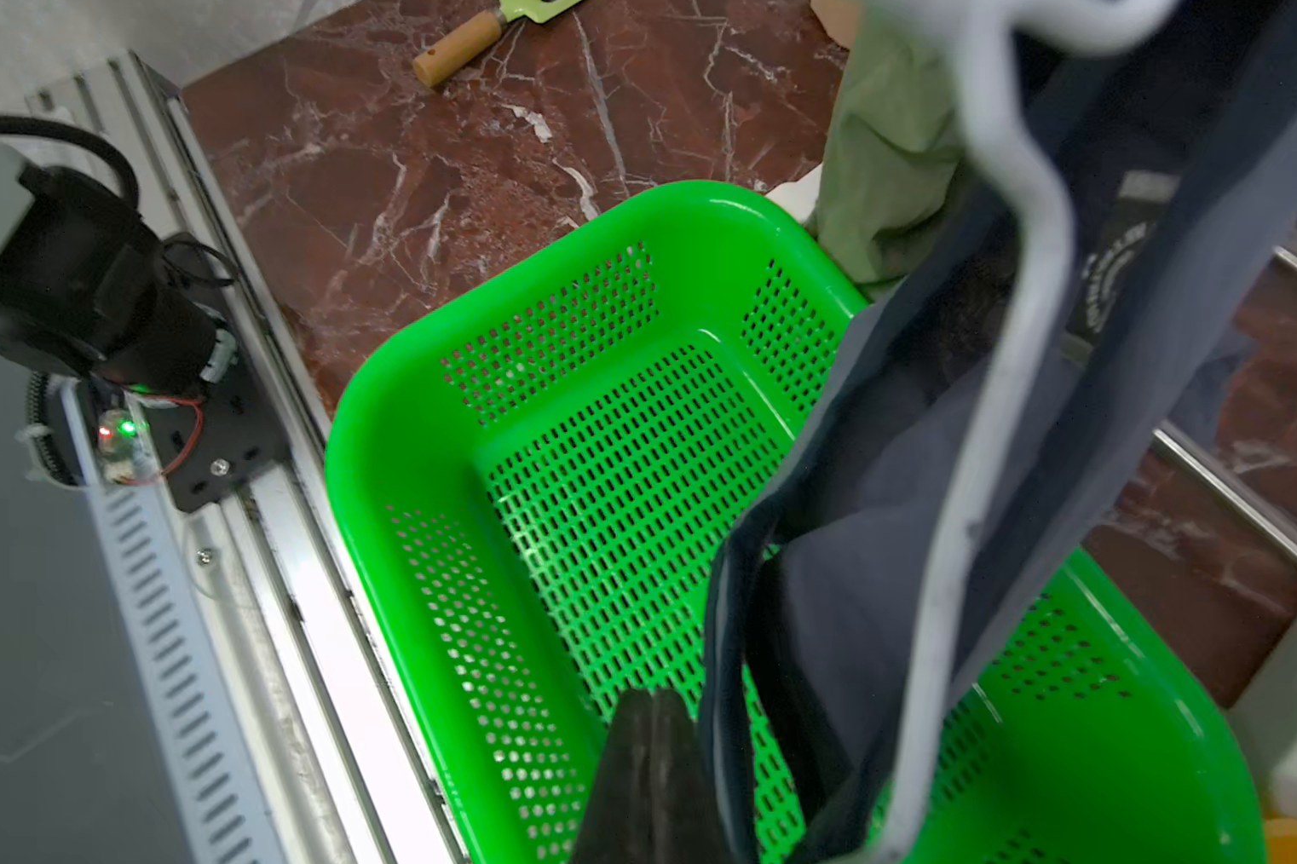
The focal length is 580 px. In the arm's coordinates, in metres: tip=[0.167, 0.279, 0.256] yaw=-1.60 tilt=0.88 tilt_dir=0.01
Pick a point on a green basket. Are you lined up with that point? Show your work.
Green basket: pixel (565, 429)
Spot straight below the gripper: (665, 676)
Error right in the picture ≈ -0.065 m
Error up in the picture ≈ 0.134 m
Picture right, in the arm's axes = (cos(yaw), sin(yaw)) = (cos(-1.60), sin(-1.60)) = (-0.029, -1.000)
Picture up, in the arm's axes = (-sin(yaw), cos(yaw)) = (1.000, -0.029)
Move = error right · picture right + error up · picture up = -0.065 · (-0.029, -1.000) + 0.134 · (1.000, -0.029) = (0.136, 0.061) m
New position = tip + move = (0.167, 0.279) + (0.136, 0.061) = (0.303, 0.340) m
Distance to move = √(0.136² + 0.061²) = 0.149 m
Lined up (within 0.02 m)? 0.149 ≥ 0.02, so no
